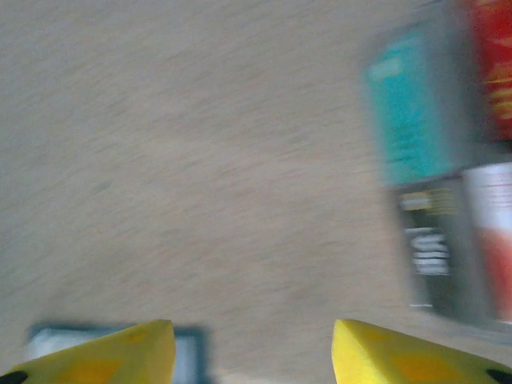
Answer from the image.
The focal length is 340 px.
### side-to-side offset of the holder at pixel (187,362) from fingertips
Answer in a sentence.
To be in line with the holder at pixel (187,362), the fingertips should slide 1.9in to the left.

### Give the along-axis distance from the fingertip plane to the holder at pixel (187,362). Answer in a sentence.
Depth-wise, along the approach, the holder at pixel (187,362) lies in front of the fingers by 4.4in.

